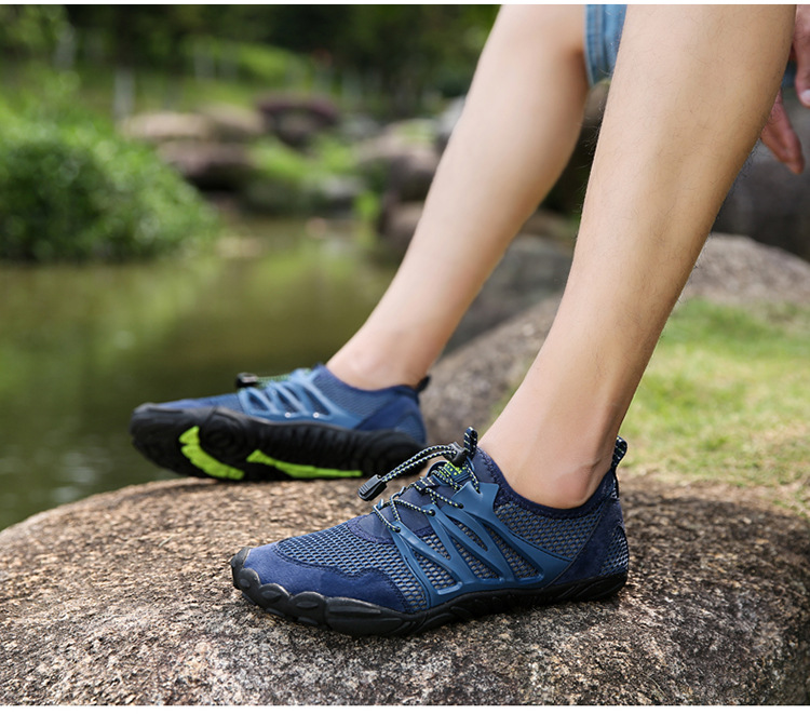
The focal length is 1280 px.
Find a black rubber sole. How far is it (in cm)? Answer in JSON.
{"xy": [406, 622], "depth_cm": 86.1}
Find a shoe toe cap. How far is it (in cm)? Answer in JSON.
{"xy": [318, 578], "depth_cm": 86.4}
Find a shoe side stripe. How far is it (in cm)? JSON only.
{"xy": [468, 542], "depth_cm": 88.7}
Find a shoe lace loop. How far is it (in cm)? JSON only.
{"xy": [426, 481], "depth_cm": 91.3}
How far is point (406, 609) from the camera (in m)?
0.863
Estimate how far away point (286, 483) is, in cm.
115.7
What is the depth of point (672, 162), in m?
0.851
